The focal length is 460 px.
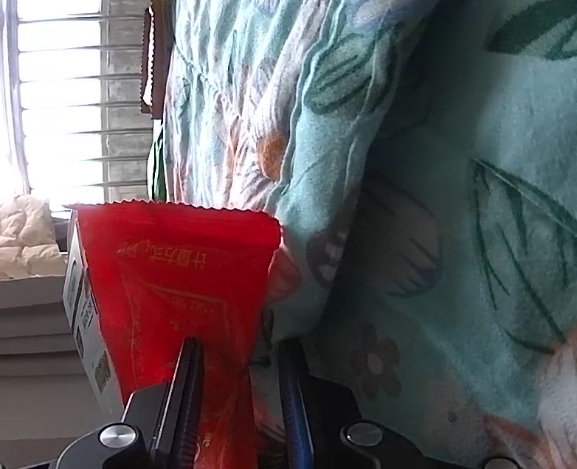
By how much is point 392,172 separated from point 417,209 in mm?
11

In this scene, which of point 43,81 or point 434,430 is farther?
point 43,81

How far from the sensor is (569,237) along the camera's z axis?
0.174ft

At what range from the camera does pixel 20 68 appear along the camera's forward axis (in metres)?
1.845

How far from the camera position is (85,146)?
86.64 inches

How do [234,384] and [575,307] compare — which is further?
[234,384]

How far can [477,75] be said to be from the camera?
6.8 cm

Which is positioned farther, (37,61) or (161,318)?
(37,61)

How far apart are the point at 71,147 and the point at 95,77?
1.342 feet

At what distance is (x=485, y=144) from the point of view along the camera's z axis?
6.7 cm

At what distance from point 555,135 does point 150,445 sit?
0.083m

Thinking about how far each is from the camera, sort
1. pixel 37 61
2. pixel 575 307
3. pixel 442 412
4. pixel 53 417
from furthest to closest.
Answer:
pixel 37 61 > pixel 53 417 > pixel 442 412 > pixel 575 307

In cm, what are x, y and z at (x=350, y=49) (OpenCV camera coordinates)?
(1.3, -3.7, 8.6)

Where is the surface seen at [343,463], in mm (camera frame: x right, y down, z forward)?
(11, 41, 74)

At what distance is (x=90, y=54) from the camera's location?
1.957 meters

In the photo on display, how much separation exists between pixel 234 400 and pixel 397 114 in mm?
81

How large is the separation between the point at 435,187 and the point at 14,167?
250.1 centimetres

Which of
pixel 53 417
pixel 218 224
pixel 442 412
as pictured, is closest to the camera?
pixel 442 412

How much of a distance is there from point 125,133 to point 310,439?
2.413 meters

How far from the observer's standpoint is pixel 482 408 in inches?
2.78

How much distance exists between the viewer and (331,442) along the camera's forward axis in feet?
0.252

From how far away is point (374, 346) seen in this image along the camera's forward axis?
0.099 meters

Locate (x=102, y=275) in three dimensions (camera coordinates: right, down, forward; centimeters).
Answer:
(-4.5, 1.0, 10.4)
